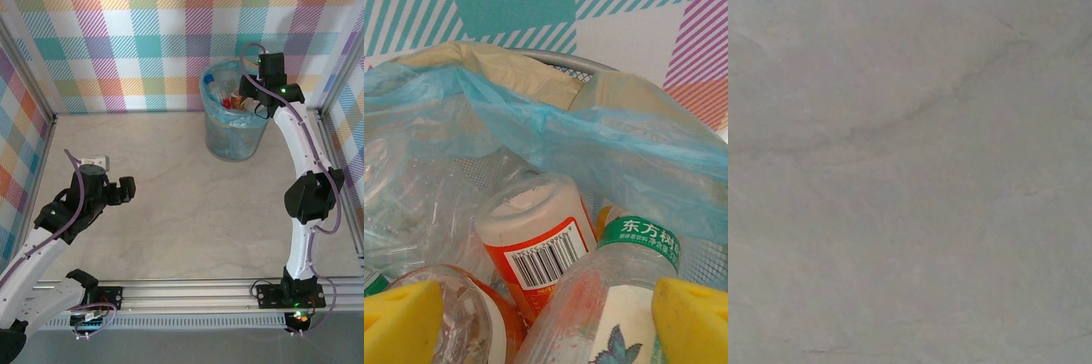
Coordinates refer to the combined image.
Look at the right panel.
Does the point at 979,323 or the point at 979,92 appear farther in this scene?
the point at 979,92

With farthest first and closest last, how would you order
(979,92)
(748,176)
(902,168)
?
(979,92) > (902,168) > (748,176)

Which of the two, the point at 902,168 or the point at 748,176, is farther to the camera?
the point at 902,168

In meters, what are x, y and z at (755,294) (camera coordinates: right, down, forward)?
(-0.076, 0.055, 0.314)

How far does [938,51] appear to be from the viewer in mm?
398

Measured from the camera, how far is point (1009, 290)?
1.167 ft

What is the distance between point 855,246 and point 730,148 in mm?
84

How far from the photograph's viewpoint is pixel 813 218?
33.6 centimetres

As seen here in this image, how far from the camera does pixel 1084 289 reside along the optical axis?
1.213 feet

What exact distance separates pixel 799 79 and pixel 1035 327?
18.5cm

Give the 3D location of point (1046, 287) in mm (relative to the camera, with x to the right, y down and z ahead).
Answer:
(72, 56, 363)

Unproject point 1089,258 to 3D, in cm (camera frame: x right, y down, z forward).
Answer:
(9.8, 4.2, 37.8)

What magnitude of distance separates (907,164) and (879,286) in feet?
0.23

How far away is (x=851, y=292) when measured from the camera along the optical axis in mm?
329

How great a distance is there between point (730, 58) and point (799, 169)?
7.7 cm

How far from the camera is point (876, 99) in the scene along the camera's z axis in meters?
0.37

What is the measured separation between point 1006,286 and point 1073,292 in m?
0.04

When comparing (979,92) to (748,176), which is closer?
(748,176)

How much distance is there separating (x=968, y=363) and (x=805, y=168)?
0.424ft

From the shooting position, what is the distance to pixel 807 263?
1.073 feet

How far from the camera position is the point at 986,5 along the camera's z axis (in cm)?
42.3

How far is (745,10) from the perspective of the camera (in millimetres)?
368

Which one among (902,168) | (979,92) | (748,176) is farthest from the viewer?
(979,92)
